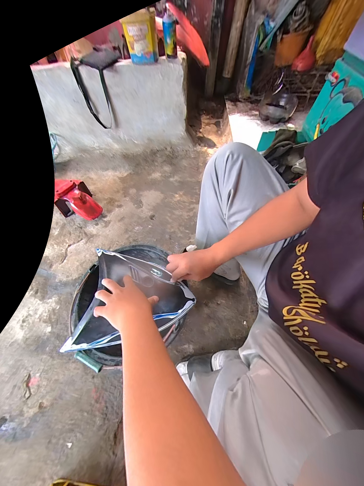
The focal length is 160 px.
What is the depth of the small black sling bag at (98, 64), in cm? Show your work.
Opposite edges: (112, 48), (105, 129)
Physical span ~ 48.6 cm
Span in the image = sqrt((112 - 105)**2 + (129 - 48)**2) = 81 px
Depth = focal length * physical span / span in the image = 160 * 48.6 / 81 = 96.0 cm
